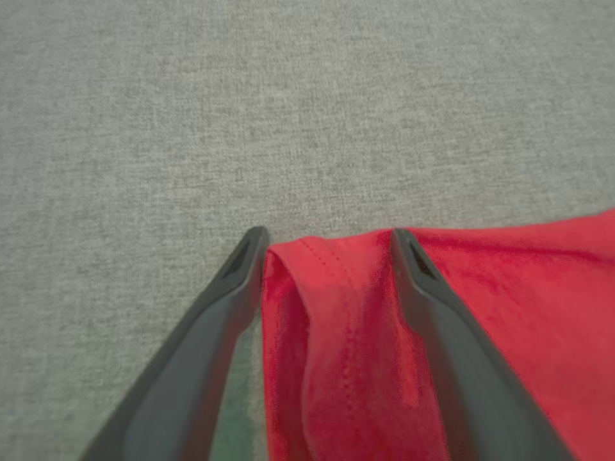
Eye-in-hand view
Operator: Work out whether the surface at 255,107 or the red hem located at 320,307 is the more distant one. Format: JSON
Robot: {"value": "surface at 255,107"}
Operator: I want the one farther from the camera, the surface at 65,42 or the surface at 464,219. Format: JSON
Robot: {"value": "surface at 65,42"}
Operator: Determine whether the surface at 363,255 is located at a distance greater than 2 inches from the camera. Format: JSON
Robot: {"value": true}
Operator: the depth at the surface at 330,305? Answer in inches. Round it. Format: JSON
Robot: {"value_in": 3}
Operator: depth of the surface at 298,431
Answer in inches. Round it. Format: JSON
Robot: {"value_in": 3}
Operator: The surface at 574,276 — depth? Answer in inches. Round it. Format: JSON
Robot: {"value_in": 4}
